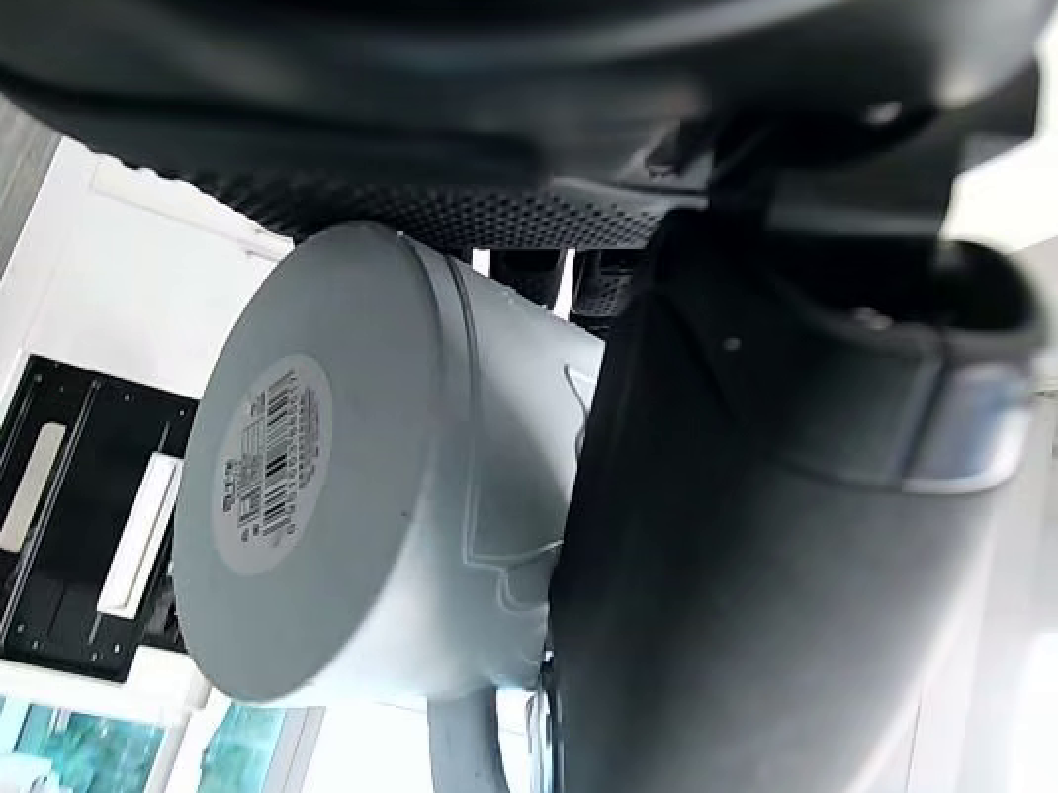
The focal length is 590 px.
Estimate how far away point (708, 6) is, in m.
0.04
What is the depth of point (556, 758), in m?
0.07
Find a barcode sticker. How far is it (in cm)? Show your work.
Pixel: (275, 449)
Opposite edges: (245, 574), (300, 357)
Apparent span = √((300 − 245)² + (574 − 357)²) = 224 px
Actual span ≈ 3.1 cm
Distance = focal length × actual span / apparent span = 590 × 3.1 / 224 = 8.2 cm
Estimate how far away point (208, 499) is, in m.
0.10
